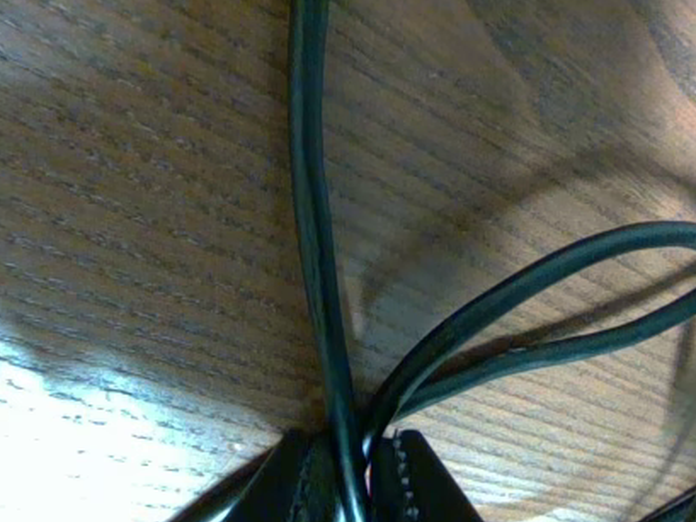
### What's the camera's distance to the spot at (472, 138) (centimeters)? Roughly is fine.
9 centimeters

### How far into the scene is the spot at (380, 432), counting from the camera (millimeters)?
100 millimeters

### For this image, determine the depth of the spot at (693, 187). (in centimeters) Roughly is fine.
11 centimeters

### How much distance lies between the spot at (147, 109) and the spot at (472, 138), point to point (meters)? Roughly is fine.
0.05 meters

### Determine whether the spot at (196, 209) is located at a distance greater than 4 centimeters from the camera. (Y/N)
Y

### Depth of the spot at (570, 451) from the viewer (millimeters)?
132 millimeters

